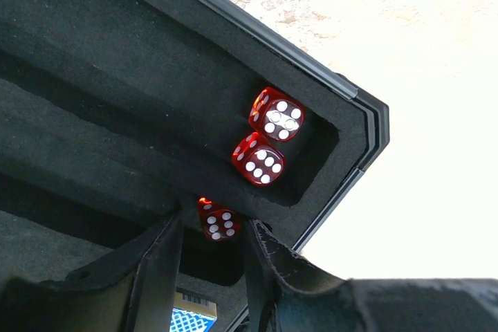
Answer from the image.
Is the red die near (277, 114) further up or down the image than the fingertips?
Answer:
up
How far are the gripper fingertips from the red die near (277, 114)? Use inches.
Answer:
2.4 inches
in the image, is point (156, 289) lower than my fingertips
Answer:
yes
